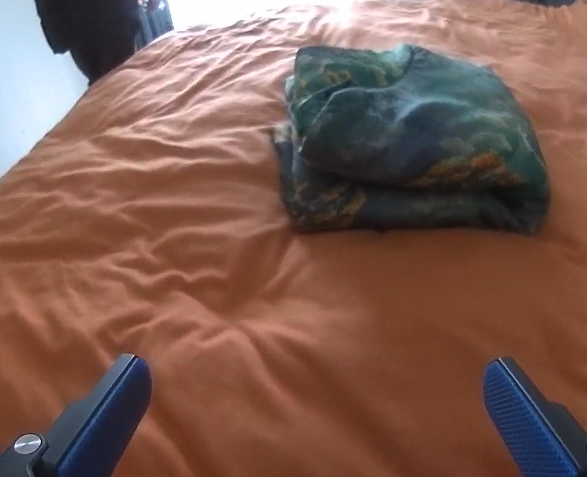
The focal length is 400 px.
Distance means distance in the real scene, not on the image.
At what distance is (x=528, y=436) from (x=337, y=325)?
0.225 meters

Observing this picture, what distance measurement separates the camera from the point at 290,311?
1.047 ft

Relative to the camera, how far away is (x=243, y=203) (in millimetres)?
421

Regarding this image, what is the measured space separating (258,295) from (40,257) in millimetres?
258

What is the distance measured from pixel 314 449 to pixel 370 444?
0.038 m

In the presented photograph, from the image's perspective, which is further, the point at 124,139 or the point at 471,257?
the point at 124,139

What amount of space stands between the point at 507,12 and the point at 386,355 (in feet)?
4.160

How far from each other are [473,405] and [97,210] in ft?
1.396

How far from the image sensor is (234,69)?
668 mm

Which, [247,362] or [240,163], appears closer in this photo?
[247,362]

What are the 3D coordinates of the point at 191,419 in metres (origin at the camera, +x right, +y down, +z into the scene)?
(-0.075, 0.130, 0.259)

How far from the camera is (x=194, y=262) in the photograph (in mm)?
369

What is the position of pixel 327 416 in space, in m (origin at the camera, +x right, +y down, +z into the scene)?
(0.022, 0.122, 0.252)

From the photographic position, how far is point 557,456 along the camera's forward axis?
63 millimetres

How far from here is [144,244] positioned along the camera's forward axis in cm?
38.7

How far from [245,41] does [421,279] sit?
2.391 feet

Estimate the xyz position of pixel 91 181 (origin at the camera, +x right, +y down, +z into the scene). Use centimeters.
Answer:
(-26.1, -7.5, 46.1)

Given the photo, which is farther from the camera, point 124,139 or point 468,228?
point 124,139

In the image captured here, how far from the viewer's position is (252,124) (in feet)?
1.714

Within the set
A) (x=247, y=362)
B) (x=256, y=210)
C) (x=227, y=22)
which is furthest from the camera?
(x=227, y=22)

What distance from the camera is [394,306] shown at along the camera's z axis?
1.012ft

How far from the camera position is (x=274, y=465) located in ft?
0.767

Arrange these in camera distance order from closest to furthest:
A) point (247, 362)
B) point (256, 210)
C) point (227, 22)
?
point (247, 362) < point (256, 210) < point (227, 22)
